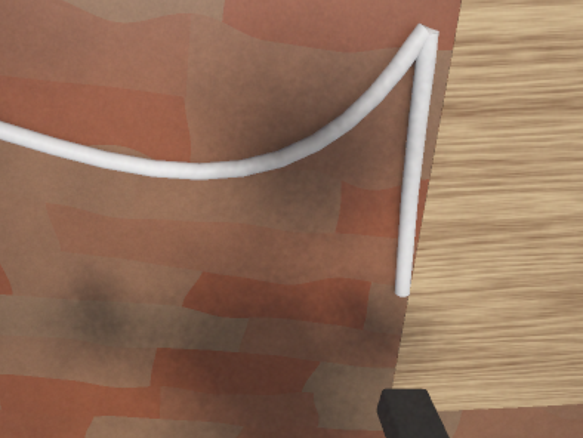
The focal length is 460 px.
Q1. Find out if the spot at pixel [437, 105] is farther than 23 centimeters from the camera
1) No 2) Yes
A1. 1

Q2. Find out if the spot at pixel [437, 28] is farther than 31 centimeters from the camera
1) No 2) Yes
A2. 1

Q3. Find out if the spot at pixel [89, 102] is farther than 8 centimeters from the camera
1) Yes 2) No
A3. 1

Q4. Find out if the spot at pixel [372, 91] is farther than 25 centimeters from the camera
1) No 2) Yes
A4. 1

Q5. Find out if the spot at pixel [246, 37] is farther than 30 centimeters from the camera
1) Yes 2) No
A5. 2

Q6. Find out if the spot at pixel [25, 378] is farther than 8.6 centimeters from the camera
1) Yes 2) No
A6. 1

